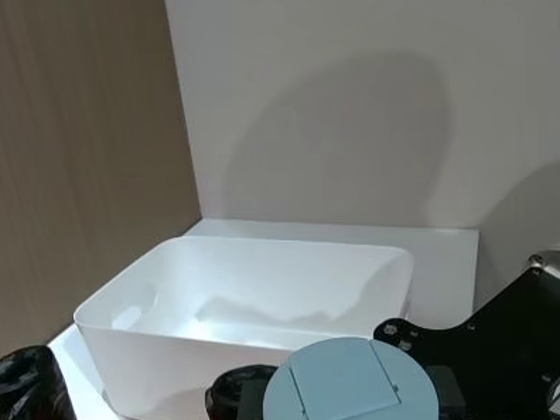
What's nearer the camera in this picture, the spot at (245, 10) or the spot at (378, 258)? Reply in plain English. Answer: The spot at (378, 258) is the nearer one.
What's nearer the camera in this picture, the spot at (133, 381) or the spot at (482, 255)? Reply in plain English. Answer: The spot at (133, 381) is the nearer one.
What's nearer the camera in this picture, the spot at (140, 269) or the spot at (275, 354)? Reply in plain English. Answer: The spot at (275, 354) is the nearer one.
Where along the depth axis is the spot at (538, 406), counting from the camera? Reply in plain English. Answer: That's 0.19 meters.
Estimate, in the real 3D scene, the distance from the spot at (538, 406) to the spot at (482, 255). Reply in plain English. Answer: 0.74 meters
